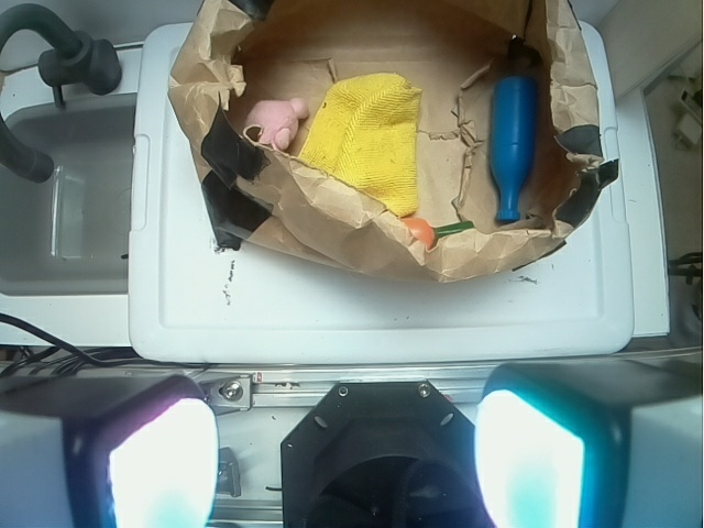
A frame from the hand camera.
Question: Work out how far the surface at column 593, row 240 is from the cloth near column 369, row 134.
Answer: 20.9 centimeters.

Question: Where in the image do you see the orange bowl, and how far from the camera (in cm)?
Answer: Not visible.

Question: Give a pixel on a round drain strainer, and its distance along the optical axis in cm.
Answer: Not found.

